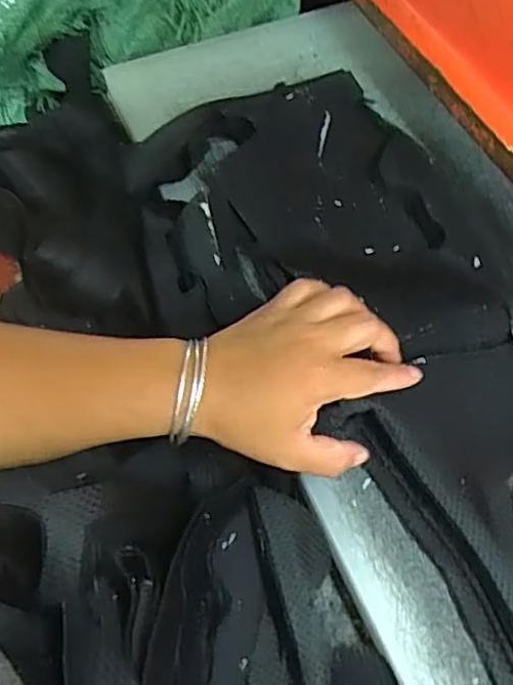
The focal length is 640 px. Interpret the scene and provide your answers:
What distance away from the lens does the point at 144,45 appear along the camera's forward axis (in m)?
0.674

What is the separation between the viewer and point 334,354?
381mm

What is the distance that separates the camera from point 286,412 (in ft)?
1.207

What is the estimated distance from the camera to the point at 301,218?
0.515 metres

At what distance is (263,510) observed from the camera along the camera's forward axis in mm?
424

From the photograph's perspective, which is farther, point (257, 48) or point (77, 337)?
point (257, 48)

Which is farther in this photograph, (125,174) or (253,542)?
(125,174)

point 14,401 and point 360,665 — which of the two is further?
point 360,665

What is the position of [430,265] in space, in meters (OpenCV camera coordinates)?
(0.134, -0.059, 0.478)

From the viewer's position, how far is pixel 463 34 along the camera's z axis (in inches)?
20.81

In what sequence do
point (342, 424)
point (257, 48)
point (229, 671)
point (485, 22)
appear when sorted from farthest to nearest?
point (257, 48)
point (485, 22)
point (342, 424)
point (229, 671)

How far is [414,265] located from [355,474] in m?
0.165

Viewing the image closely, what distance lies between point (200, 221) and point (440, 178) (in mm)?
216

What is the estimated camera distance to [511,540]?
391 millimetres

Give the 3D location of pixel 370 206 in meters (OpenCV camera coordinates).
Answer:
(0.096, -0.114, 0.522)

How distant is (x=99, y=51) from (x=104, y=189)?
21.9 centimetres

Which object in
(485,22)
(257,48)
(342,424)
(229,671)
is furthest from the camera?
(257,48)

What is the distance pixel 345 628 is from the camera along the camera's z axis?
427 mm

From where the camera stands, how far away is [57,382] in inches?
14.11

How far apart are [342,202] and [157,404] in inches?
9.88

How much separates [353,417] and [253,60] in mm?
383

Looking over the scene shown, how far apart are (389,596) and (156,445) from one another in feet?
0.603

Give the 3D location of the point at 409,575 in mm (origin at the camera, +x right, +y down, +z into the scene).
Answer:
(99, 150, 411)
